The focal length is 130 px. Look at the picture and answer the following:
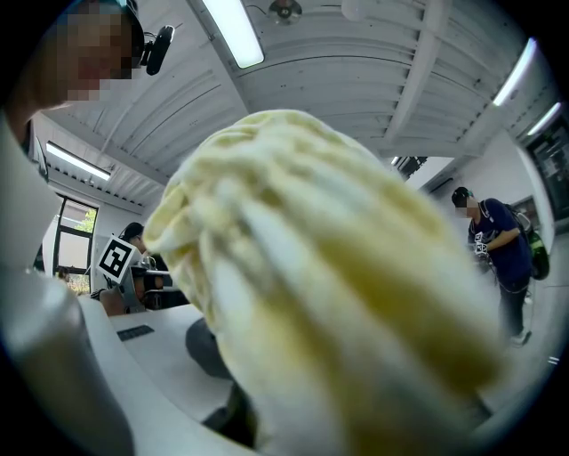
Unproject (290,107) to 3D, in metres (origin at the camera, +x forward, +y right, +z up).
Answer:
(1.243, 0.057, 1.360)

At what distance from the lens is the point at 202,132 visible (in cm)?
133.7

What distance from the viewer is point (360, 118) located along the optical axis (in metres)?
1.365

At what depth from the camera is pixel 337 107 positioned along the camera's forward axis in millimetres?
1233

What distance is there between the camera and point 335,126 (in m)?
1.524

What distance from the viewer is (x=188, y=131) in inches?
49.80

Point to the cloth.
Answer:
(339, 267)

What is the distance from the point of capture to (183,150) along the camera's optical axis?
1516 mm

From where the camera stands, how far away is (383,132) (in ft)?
5.017

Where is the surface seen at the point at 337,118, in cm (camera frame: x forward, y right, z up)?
(139.7, 67.1, 138.3)

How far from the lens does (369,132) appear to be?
5.153 ft
